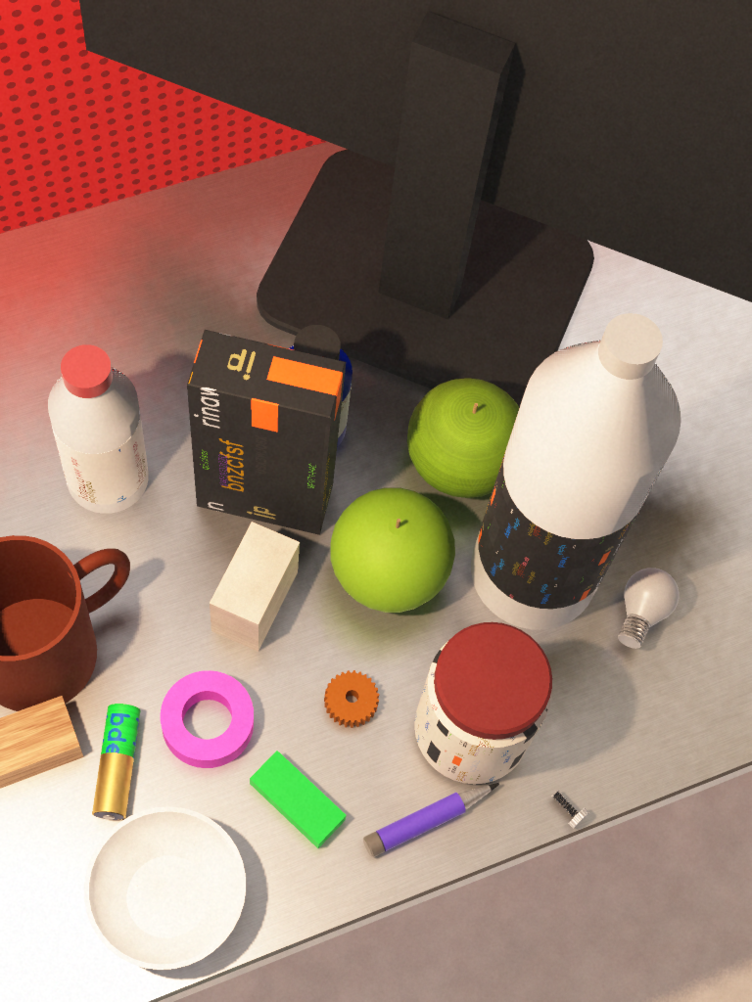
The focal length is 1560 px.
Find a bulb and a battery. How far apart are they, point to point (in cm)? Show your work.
Bulb: pixel (646, 604), depth: about 103.7 cm
Battery: pixel (116, 761), depth: about 97.8 cm
Gap across the image: about 35.5 cm
Depth gap = 103.7 - 97.8 = 5.9 cm
Straight-line distance = sqrt(gap across the image^2 + depth gap^2) = sqrt(35.5^2 + 5.9^2) = 36.0 cm
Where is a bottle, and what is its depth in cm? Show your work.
Position in the image: (575, 475)
Edges: (507, 447), (648, 494)
Size in pixels = sqrt((648 - 507)^2 + (494 - 447)^2) = 149 px
Actual size: about 8.5 cm
Depth = focal length * actual size / size in pixels = 1560 * 8.5 / 149 = 89.0 cm
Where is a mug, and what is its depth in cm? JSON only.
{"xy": [44, 614], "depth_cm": 103.3}
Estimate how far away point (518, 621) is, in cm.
105.0
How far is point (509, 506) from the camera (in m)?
0.93
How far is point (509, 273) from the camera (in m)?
1.16
